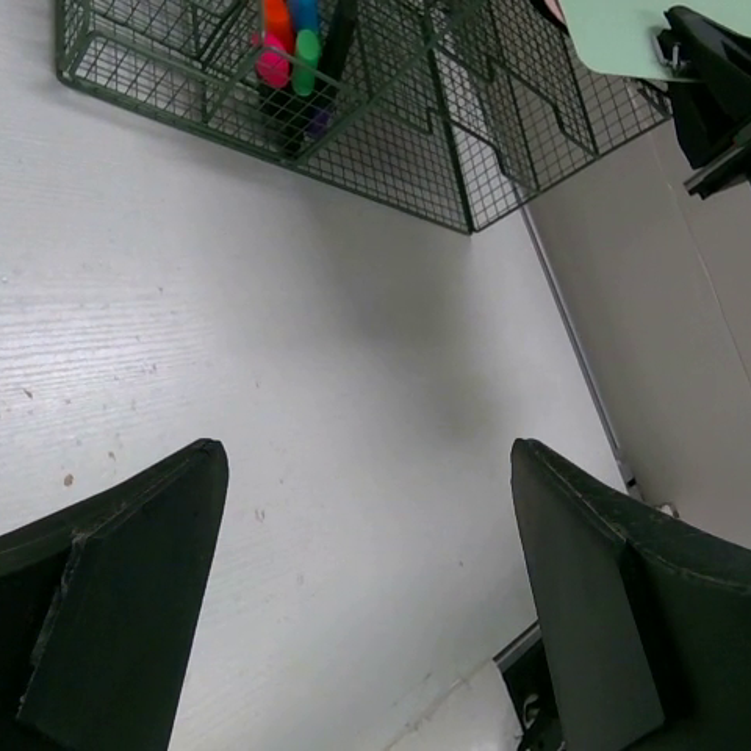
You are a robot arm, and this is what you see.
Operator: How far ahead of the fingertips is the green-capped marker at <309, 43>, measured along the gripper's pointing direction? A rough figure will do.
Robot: 0.32 metres.
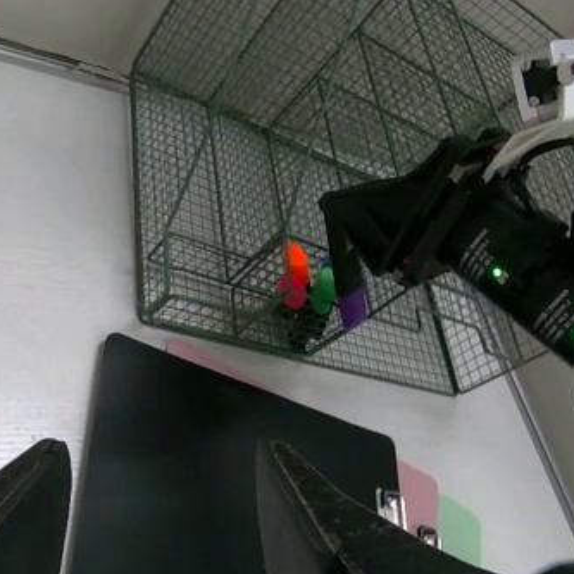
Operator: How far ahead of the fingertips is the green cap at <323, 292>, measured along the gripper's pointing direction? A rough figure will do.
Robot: 0.32 metres.
